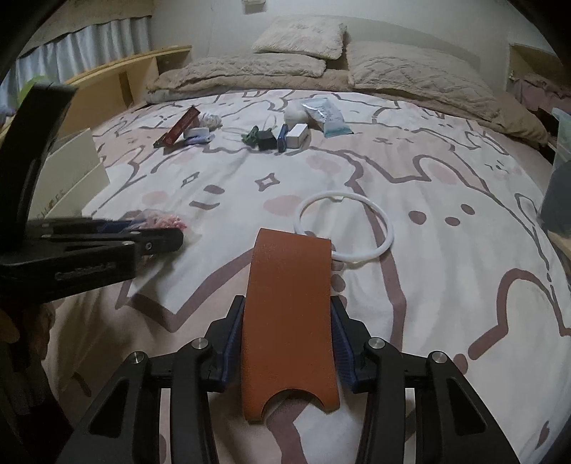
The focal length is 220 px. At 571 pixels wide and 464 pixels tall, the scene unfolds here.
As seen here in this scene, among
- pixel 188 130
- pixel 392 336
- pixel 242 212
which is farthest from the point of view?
pixel 188 130

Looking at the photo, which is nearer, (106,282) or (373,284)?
(106,282)

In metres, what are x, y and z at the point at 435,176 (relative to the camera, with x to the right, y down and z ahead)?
(0.199, -0.093, 0.238)

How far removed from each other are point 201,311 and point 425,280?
0.153 m

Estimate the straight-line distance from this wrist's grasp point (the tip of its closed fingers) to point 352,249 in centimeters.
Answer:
6.4

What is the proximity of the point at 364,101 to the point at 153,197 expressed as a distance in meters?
0.580

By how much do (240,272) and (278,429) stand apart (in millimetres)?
102

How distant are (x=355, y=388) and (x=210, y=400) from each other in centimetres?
7.6

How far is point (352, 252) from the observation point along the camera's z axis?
15.5cm

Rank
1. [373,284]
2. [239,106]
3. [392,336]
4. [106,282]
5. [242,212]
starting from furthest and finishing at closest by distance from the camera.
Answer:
1. [239,106]
2. [242,212]
3. [373,284]
4. [392,336]
5. [106,282]

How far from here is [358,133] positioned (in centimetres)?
34.2

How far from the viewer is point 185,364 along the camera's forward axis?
6.4cm

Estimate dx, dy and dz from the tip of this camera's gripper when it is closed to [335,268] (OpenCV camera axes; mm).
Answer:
(32, -21, 17)

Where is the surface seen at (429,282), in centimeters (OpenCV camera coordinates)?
(10.1, 2.6, 13.2)

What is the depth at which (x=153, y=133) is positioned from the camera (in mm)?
460

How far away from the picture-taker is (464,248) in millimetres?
149

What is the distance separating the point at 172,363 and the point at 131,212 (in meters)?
0.216

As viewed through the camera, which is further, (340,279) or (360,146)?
(360,146)

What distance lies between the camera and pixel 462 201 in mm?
197

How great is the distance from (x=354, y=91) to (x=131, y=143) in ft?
2.420

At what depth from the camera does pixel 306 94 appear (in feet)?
1.810

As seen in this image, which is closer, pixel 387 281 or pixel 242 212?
pixel 387 281

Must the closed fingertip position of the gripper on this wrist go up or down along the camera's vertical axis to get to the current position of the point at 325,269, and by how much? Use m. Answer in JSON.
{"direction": "up", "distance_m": 0.024}

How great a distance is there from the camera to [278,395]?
93 millimetres

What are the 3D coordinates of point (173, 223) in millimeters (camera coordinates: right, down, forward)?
(-92, -18, 161)

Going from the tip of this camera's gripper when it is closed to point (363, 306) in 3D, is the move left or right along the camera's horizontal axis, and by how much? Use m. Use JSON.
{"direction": "right", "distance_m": 0.045}

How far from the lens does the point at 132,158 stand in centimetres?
35.3
